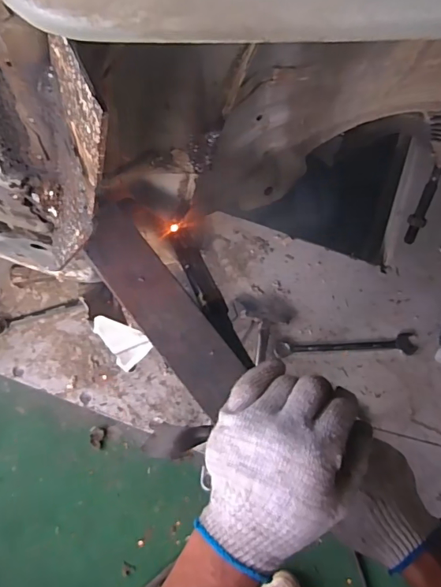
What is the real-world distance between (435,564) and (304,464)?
0.544 feet

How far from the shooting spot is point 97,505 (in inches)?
53.22

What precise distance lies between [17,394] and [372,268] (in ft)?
3.712

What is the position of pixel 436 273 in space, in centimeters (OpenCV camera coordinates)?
(48.2, -4.4, 99.1)

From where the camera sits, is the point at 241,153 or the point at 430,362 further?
the point at 430,362

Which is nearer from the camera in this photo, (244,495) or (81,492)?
(244,495)

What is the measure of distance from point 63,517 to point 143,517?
23.4 centimetres

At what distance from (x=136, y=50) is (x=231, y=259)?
28.89 inches

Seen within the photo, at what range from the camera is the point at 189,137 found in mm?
347

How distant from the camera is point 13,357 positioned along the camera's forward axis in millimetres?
932

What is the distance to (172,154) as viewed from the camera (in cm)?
37.1

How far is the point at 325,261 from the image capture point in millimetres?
1009

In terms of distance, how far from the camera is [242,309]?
0.933 m

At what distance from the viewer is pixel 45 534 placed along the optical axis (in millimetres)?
1328

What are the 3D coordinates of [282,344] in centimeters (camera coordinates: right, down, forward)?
(12.8, 10.7, 93.0)

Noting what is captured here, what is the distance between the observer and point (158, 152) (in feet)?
1.205

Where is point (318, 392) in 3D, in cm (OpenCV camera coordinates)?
(7.2, 7.3, 32.6)

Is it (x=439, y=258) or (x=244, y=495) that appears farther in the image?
(x=439, y=258)

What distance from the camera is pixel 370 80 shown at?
0.504 metres

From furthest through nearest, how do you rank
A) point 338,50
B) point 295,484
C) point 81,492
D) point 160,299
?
point 81,492 > point 338,50 > point 160,299 > point 295,484

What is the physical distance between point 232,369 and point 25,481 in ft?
4.216

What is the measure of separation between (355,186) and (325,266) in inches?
26.28

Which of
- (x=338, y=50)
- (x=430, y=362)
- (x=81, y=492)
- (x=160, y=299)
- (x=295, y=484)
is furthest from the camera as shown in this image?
(x=81, y=492)
